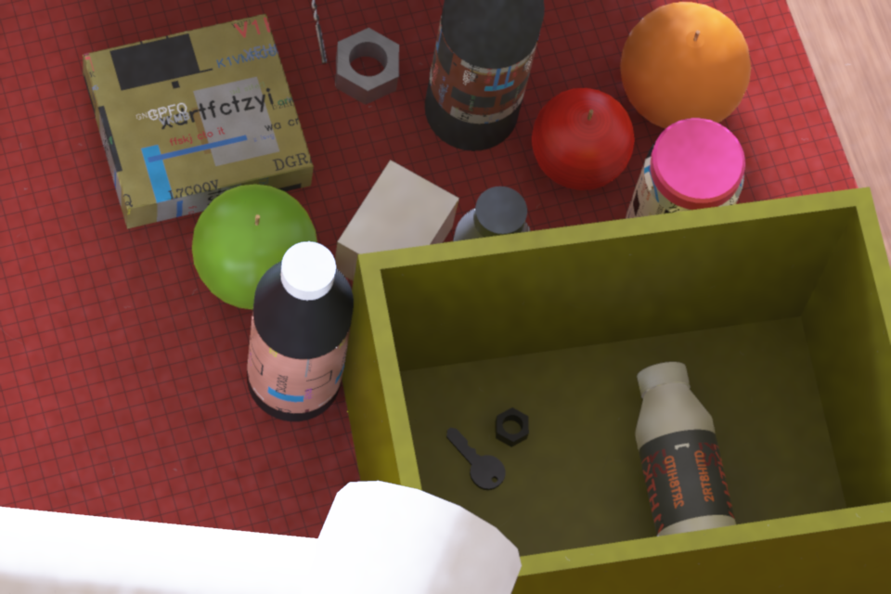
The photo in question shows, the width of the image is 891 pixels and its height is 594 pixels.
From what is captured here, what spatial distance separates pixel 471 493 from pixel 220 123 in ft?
0.909

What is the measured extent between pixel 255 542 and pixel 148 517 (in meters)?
0.340

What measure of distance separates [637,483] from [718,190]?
0.186m

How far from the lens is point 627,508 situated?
1973 millimetres

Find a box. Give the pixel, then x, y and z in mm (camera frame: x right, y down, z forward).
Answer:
(196,119), at (-154, -110, 2017)

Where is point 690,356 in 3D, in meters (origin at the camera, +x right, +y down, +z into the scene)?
(0.151, 0.037, 2.015)

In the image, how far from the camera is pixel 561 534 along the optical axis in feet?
6.439

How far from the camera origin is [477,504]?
196.5 cm

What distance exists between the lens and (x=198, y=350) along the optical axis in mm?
1990

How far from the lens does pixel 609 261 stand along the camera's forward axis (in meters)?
1.889

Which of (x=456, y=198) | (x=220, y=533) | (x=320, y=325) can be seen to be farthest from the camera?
(x=456, y=198)

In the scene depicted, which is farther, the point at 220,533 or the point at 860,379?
the point at 860,379

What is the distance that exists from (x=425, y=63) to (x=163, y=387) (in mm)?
276

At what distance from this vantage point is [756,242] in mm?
1904

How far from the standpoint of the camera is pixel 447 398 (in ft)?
6.528

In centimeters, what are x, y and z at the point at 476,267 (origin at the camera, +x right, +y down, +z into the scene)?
(1.8, -1.7, 186.1)

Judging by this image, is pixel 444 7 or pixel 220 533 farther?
pixel 444 7

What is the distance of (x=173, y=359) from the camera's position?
6.517 feet
